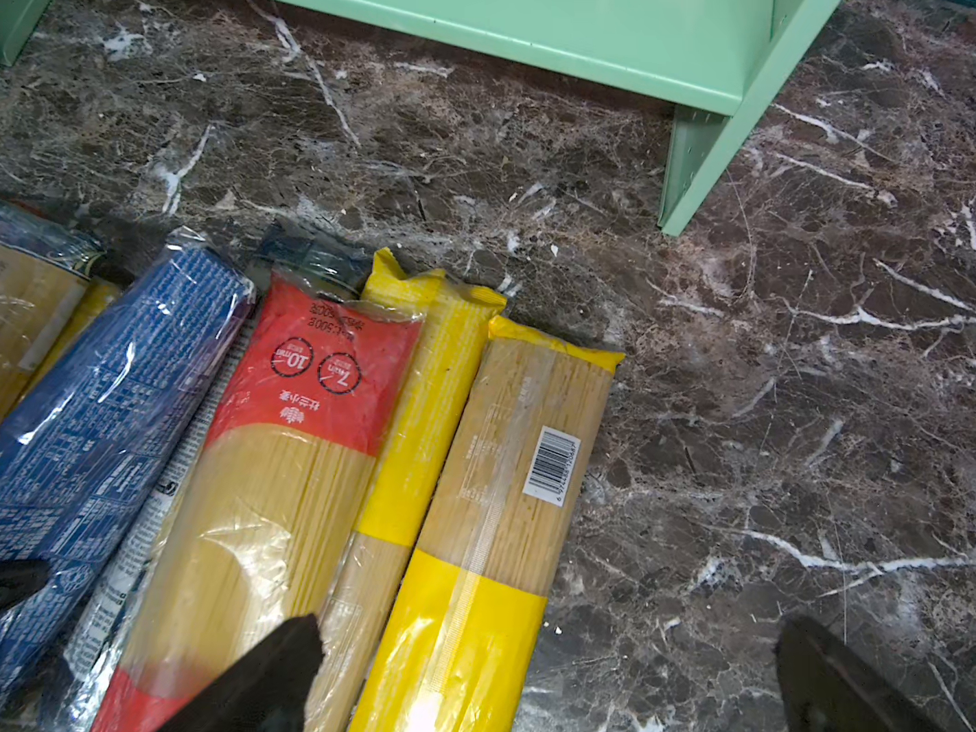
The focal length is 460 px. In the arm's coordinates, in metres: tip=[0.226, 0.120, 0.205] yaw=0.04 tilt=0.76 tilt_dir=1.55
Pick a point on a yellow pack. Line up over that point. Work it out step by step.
Yellow pack: at (498, 523)
Spot straight below the gripper: (523, 569)
Error right in the picture ≈ -0.014 m
Error up in the picture ≈ 0.023 m
Picture right, in the arm's axes = (cos(yaw), sin(yaw)) = (cos(0.04), sin(0.04)) = (0.999, 0.040)
Picture up, in the arm's axes = (-sin(yaw), cos(yaw)) = (-0.040, 0.999)
Move = error right × picture right + error up × picture up = -0.014 × (0.999, 0.040) + 0.023 × (-0.040, 0.999) = (-0.015, 0.022) m
Goal = tip + move = (0.226, 0.120) + (-0.015, 0.022) = (0.211, 0.142) m
Length of the move = √((-0.015)² + 0.022²) = 0.027 m
Lined up before moving (within 0.02 m)? 0.027 ≥ 0.02, so no
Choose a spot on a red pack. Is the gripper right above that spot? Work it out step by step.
Red pack: at (292, 451)
Spot straight below the gripper: (523, 569)
Error right in the picture ≈ -0.114 m
Error up in the picture ≈ 0.056 m
Picture right, in the arm's axes = (cos(yaw), sin(yaw)) = (cos(0.04), sin(0.04)) = (0.999, 0.040)
Picture up, in the arm's axes = (-sin(yaw), cos(yaw)) = (-0.040, 0.999)
Move = error right × picture right + error up × picture up = -0.114 × (0.999, 0.040) + 0.056 × (-0.040, 0.999) = (-0.116, 0.051) m
Goal = tip + move = (0.226, 0.120) + (-0.116, 0.051) = (0.110, 0.171) m
Length of the move = √((-0.116)² + 0.051²) = 0.127 m
Lined up (within 0.02 m)? 0.127 ≥ 0.02, so no
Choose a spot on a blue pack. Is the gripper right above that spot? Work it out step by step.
Blue pack: at (86, 424)
Spot straight below the gripper: (523, 569)
Error right in the picture ≈ -0.204 m
Error up in the picture ≈ 0.066 m
Picture right, in the arm's axes = (cos(yaw), sin(yaw)) = (cos(0.04), sin(0.04)) = (0.999, 0.040)
Picture up, in the arm's axes = (-sin(yaw), cos(yaw)) = (-0.040, 0.999)
Move = error right × picture right + error up × picture up = -0.204 × (0.999, 0.040) + 0.066 × (-0.040, 0.999) = (-0.206, 0.058) m
Goal = tip + move = (0.226, 0.120) + (-0.206, 0.058) = (0.020, 0.178) m
Length of the move = √((-0.206)² + 0.058²) = 0.214 m
Lined up (within 0.02 m)? 0.214 ≥ 0.02, so no
